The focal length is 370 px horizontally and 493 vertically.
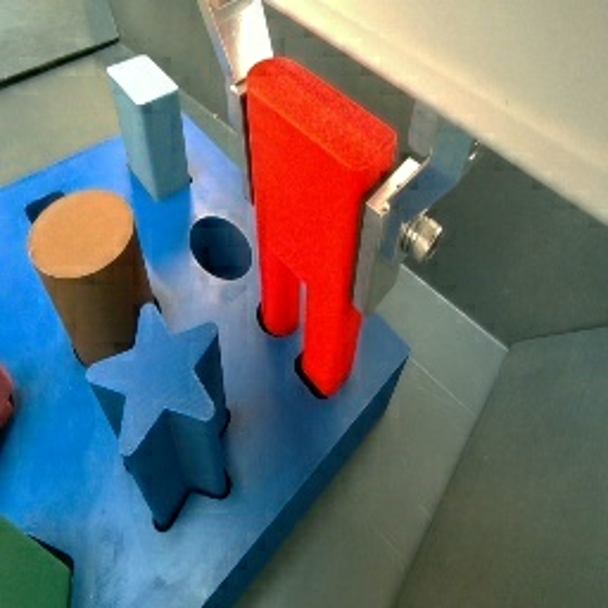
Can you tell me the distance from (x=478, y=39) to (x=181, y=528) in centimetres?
15.2

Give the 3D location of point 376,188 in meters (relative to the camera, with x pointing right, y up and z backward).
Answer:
(0.022, 0.024, -0.103)

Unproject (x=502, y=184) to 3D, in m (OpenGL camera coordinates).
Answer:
(0.134, 0.059, -0.239)

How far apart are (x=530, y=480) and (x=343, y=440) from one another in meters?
0.093

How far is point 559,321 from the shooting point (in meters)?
0.240

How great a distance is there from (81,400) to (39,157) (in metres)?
0.246

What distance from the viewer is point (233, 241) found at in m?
0.240

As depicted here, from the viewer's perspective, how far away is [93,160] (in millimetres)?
253

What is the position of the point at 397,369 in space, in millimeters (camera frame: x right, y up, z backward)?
(53, -25, -193)

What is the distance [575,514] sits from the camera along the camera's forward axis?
0.514 ft

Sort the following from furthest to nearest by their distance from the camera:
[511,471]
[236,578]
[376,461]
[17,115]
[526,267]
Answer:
[17,115] → [526,267] → [376,461] → [511,471] → [236,578]

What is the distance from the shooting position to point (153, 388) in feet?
0.391

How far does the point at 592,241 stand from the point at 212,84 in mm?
329

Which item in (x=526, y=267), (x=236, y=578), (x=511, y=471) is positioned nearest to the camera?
(x=236, y=578)

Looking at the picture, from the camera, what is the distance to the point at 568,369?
0.214 meters

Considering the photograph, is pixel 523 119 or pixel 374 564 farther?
pixel 374 564

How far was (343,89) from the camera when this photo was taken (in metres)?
0.290

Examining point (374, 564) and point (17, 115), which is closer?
point (374, 564)

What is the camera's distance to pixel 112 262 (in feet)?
0.474

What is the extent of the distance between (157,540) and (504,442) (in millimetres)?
180

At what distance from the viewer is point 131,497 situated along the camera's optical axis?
149 millimetres
